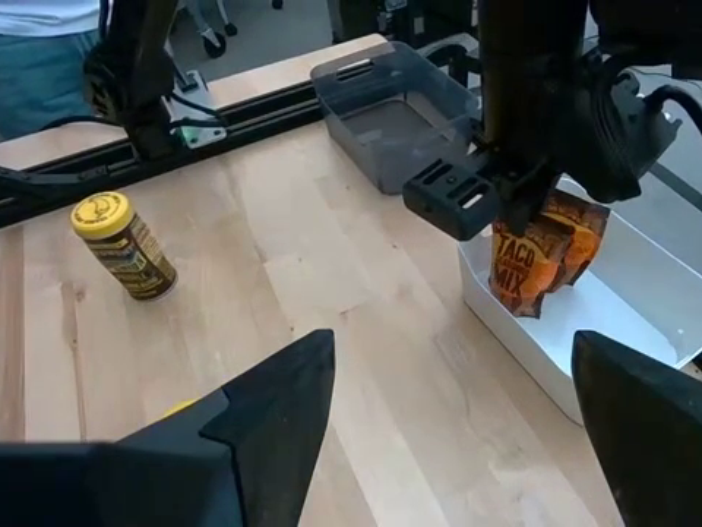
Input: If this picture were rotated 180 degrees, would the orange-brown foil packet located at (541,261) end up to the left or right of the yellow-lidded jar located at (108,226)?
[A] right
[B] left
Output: B
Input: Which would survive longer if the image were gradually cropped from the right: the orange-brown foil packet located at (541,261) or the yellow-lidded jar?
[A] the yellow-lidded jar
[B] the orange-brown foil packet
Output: A
